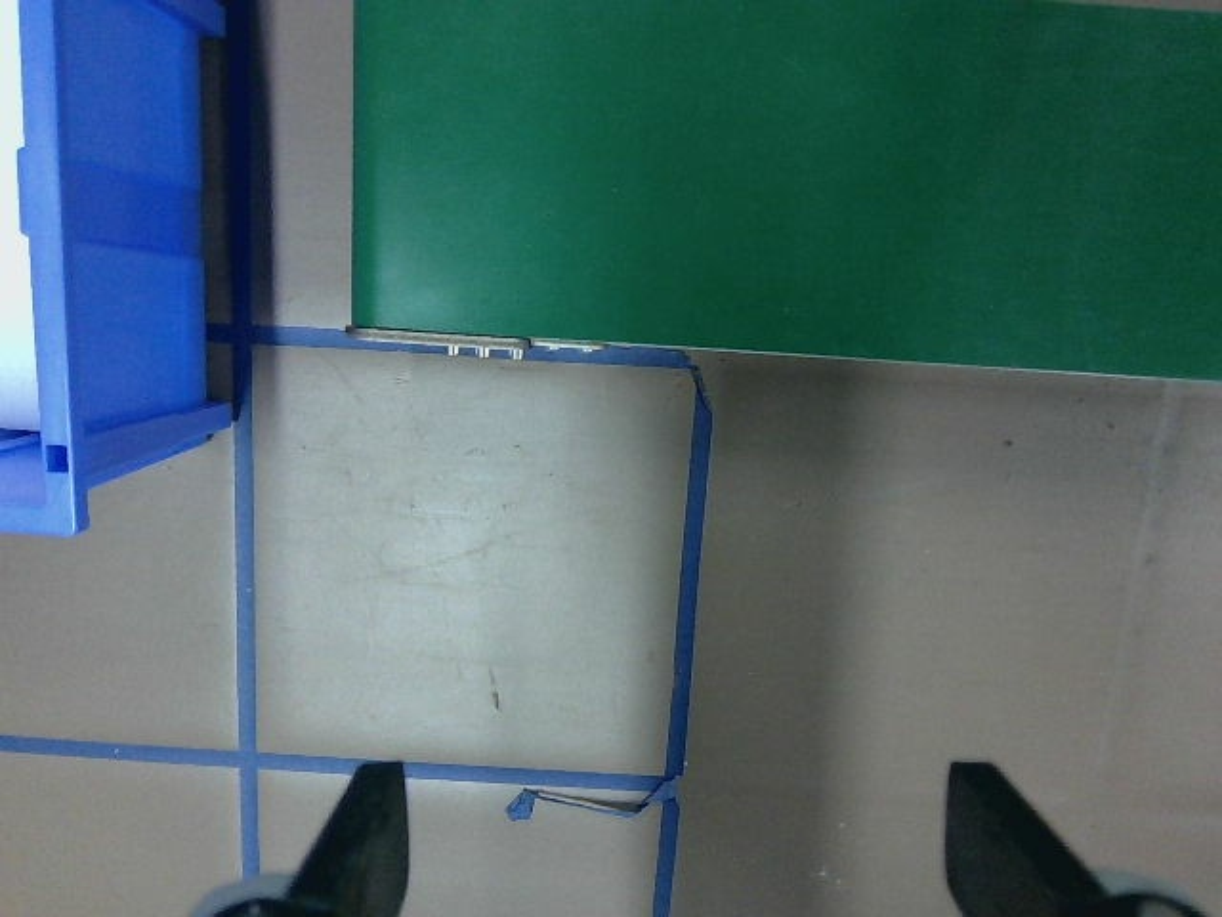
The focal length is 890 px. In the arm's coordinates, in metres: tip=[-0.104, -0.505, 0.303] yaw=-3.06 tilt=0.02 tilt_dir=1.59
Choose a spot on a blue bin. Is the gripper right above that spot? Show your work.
Blue bin: pixel (107, 163)
Going straight down, the gripper lands at: (644, 491)
Error right in the picture ≈ -0.213 m
Error up in the picture ≈ 0.154 m
Picture right, in the arm's axes = (cos(yaw), sin(yaw)) = (cos(-3.06), sin(-3.06)) = (-0.997, -0.082)
Picture up, in the arm's axes = (-sin(yaw), cos(yaw)) = (0.082, -0.997)
Move = error right × picture right + error up × picture up = -0.213 × (-0.997, -0.082) + 0.154 × (0.082, -0.997) = (0.225, -0.136) m
Goal = tip + move = (-0.104, -0.505) + (0.225, -0.136) = (0.121, -0.641) m
Distance to move = √(0.225² + (-0.136)²) = 0.263 m
Lined up (within 0.02 m)? 0.263 ≥ 0.02, so no
